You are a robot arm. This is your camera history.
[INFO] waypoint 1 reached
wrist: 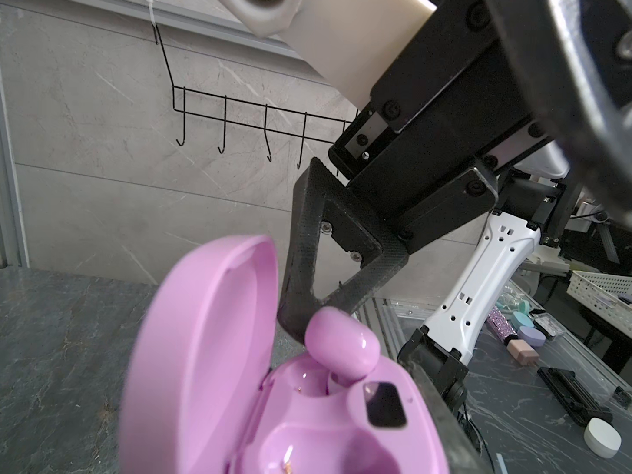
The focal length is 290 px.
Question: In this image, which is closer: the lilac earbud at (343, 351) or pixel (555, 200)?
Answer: The lilac earbud at (343, 351).

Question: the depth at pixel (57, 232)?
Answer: 26.2 in.

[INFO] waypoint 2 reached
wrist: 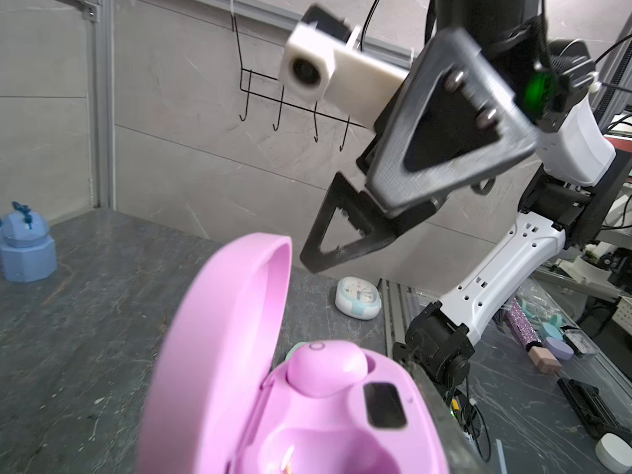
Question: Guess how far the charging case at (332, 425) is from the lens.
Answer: 2.5 in.

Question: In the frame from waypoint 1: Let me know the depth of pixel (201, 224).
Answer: 26.1 in.

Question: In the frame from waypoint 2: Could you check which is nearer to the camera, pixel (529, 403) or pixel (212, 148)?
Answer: Pixel (529, 403).

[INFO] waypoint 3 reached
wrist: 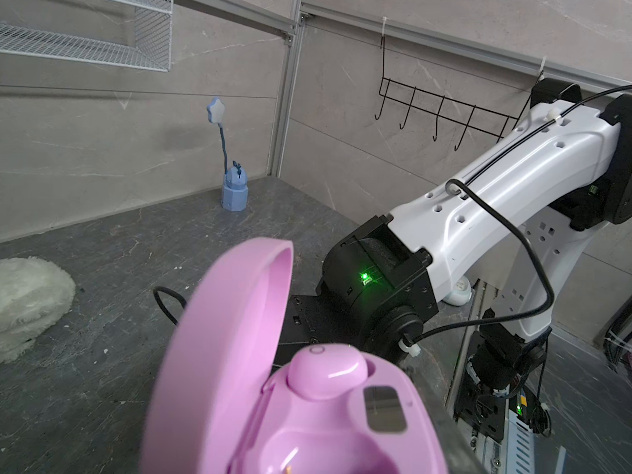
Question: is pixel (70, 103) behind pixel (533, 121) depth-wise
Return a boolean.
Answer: True

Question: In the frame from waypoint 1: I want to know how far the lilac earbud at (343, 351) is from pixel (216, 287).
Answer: 1.6 in.

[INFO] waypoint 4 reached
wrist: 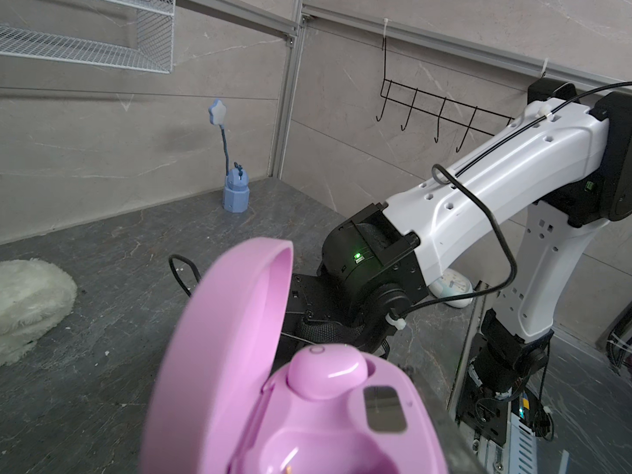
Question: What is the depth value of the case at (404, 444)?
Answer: 2.3 in.

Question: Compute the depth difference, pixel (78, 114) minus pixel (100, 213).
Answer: -4.2 in.

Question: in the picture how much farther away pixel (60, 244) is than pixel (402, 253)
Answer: 13.4 in.

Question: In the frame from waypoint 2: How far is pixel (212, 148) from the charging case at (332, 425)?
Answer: 28.7 in.

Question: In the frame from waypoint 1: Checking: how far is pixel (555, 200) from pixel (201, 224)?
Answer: 25.3 in.

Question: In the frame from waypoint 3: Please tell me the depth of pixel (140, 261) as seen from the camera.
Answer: 21.9 in.

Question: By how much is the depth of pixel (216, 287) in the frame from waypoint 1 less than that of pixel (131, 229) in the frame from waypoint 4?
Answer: 22.6 in.

